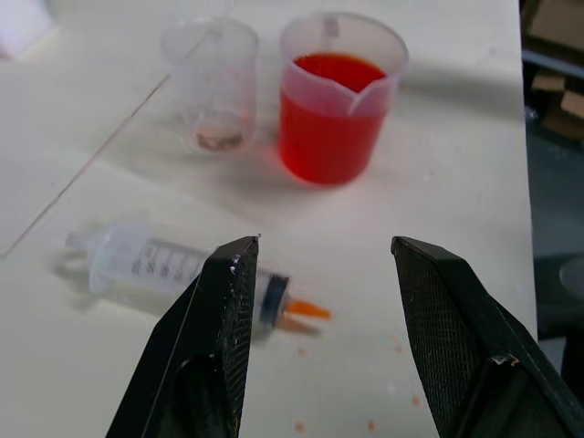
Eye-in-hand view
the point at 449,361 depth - 3 in
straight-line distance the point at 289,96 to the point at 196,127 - 4 in
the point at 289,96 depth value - 11 in
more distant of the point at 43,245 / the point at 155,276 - the point at 43,245
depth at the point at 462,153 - 14 in
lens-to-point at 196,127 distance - 13 in
